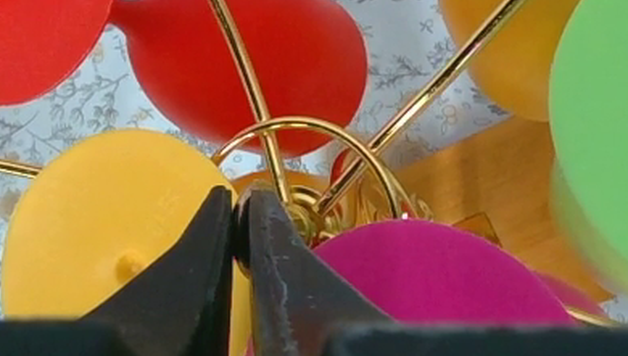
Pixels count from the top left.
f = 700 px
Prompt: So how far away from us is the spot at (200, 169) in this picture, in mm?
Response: 172 mm.

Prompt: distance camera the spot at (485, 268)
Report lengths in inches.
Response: 6.5 in.

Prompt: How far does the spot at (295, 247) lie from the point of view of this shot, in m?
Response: 0.110 m.

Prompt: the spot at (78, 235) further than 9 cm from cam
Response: Yes.

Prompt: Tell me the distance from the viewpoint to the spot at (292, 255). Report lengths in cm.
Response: 10.6 cm.

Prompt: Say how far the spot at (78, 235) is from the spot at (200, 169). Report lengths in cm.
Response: 3.6 cm.

